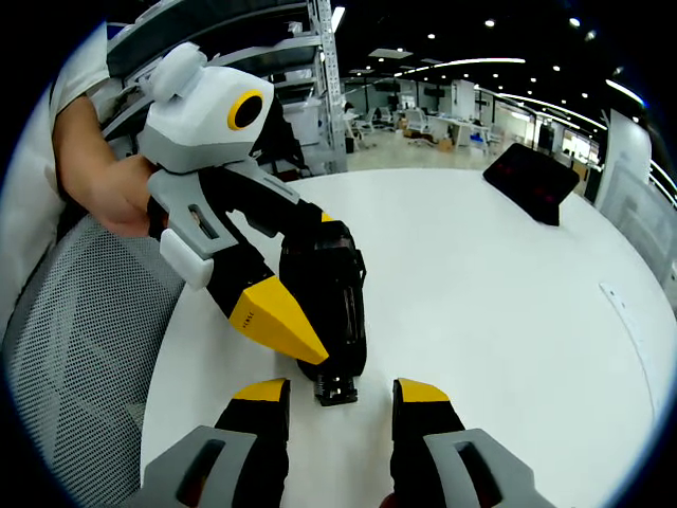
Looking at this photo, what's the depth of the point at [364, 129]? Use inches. Depth: 167.2 inches.
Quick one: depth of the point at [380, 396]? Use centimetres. Maybe 13.2 centimetres.
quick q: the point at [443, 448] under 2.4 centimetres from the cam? Nope.
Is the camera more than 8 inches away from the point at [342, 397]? Nope.
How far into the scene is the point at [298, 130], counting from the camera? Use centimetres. About 98.6 centimetres from the camera.
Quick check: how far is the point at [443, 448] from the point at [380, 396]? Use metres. About 0.096 metres, straight-line.
